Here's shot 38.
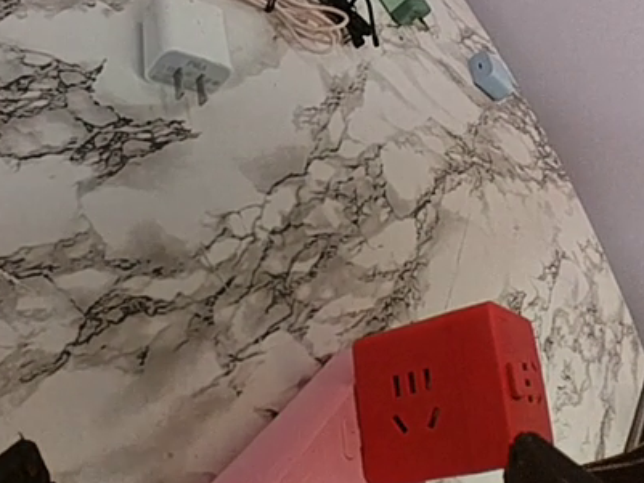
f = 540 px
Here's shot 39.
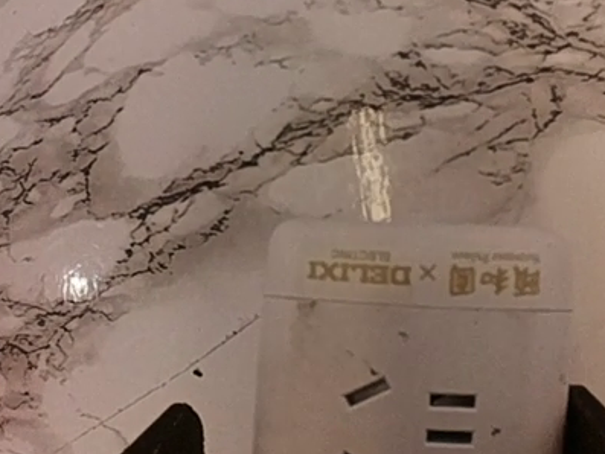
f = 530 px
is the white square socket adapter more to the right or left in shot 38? Left.
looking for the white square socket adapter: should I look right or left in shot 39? Right.
